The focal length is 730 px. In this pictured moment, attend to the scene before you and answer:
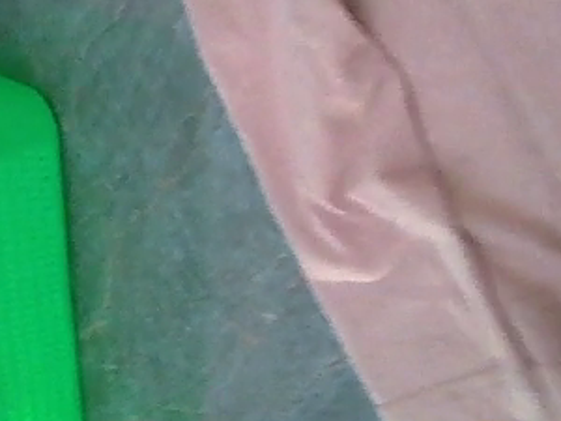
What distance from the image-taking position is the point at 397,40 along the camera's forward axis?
28.5 cm

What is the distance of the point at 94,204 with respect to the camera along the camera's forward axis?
484 millimetres

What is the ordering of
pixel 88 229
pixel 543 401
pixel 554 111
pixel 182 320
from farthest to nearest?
pixel 88 229, pixel 182 320, pixel 543 401, pixel 554 111

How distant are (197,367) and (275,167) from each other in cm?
16.5

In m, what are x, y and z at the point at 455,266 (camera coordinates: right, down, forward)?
(0.067, 0.021, 0.289)

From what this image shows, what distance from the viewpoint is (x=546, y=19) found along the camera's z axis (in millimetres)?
244

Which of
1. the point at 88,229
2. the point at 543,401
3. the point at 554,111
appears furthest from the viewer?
the point at 88,229

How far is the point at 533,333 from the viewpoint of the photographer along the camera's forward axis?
0.28 m

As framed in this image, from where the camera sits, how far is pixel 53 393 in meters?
0.54

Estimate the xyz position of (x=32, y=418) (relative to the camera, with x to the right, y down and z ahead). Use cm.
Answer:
(-18.1, 15.1, 52.4)

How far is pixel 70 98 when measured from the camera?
1.539ft

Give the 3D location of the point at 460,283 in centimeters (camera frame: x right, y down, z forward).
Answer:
(6.9, 2.8, 29.0)

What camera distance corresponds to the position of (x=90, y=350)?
54.6cm

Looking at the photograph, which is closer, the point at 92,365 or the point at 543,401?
the point at 543,401

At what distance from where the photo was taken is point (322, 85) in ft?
1.01

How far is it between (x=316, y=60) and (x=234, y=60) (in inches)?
2.21

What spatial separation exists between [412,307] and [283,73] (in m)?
0.12

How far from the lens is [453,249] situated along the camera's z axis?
0.943 feet

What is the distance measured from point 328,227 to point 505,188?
0.288 ft

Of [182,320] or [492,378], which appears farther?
[182,320]

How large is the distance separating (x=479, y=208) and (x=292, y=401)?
0.543 ft

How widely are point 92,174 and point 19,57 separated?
0.358 feet

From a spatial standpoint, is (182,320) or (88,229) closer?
(182,320)
